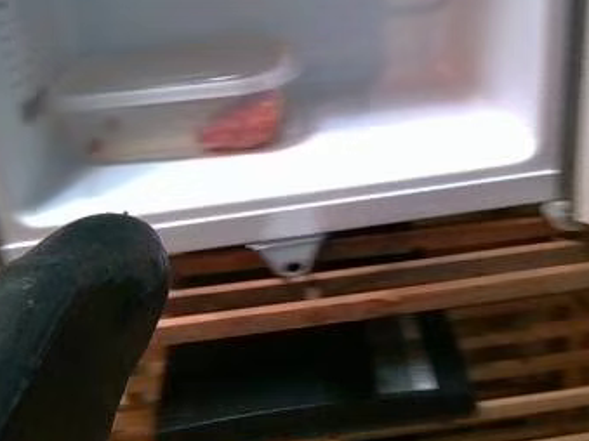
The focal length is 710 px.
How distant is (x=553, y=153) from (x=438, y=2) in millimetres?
214

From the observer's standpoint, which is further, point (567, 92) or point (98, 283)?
point (567, 92)

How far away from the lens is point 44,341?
0.222 ft

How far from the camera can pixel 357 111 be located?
589mm

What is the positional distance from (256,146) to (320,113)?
8.1cm

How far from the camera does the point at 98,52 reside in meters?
0.611

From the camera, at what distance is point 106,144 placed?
0.539 m

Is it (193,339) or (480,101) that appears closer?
(193,339)

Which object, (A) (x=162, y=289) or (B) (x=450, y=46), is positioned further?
(B) (x=450, y=46)

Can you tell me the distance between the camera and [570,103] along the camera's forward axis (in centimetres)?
43.9

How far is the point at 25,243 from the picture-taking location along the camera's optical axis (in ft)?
1.566

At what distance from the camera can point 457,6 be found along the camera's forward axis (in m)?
0.583

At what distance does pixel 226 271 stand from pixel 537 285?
0.687 ft

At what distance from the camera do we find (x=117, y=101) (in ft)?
1.677

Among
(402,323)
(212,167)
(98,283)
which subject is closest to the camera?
(98,283)

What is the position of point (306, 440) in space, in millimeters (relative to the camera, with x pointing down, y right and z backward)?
(176, 10, -577)

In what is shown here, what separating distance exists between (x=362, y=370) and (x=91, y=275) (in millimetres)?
529

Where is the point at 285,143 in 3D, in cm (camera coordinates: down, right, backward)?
(-6.0, -0.6, -54.9)

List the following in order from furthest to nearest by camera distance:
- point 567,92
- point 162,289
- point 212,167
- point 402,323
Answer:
point 402,323 → point 212,167 → point 567,92 → point 162,289

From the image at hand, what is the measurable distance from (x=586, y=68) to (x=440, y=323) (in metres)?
0.289

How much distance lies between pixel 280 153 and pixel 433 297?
6.58 inches

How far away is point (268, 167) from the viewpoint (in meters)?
0.518

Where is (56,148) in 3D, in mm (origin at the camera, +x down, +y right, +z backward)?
(-54, -178, -533)
